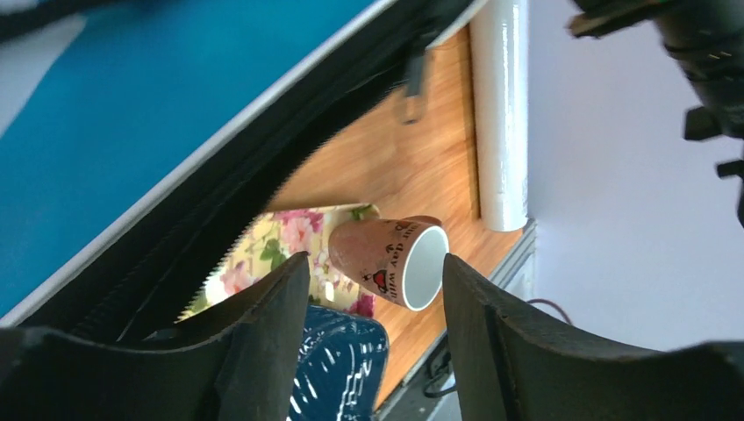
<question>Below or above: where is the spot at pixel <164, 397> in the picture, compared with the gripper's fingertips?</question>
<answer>Below.</answer>
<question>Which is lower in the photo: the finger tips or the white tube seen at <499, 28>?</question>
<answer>The finger tips.</answer>
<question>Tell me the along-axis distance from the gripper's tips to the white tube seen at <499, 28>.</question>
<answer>Approximately 33.8 centimeters.</answer>
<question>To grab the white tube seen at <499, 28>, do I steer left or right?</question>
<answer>Right.</answer>
